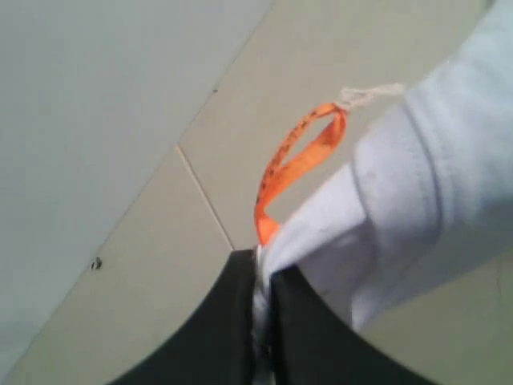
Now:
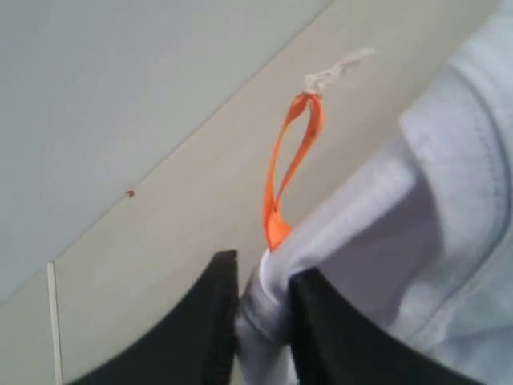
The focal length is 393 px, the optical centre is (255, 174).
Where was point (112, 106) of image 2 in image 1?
[209, 38]
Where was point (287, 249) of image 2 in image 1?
moved
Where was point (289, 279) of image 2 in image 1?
on the gripper
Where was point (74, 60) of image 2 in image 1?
[192, 16]
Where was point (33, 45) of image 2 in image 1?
[176, 12]
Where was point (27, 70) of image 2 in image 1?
[173, 25]
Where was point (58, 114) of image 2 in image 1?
[185, 47]
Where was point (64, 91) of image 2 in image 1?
[188, 34]
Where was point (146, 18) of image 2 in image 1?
out of view
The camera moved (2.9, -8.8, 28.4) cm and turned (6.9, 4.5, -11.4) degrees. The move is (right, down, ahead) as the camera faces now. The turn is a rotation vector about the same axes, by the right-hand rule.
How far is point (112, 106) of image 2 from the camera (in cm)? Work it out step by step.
Same point in image 1: (209, 38)
Lens distortion: small
Corrected for the turn = (209, 38) rotated by (-6.9, -4.5, 11.4) degrees = (202, 79)
Shift in x = 202 − 112 = 90 px
Pixels from centre = 202 − 255 = -53 px
Depth = (focal length × move right − pixels from centre × move ahead) / shift = (393 × 2.9 − (-53) × 28.4) / 90 = (1139.7 − (-1505.2)) / 90 = 2644.9 / 90 = 29.4 cm
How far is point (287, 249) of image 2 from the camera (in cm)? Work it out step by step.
Same point in image 1: it moved, so can't triangulate
Depth ≈ 10.7 cm
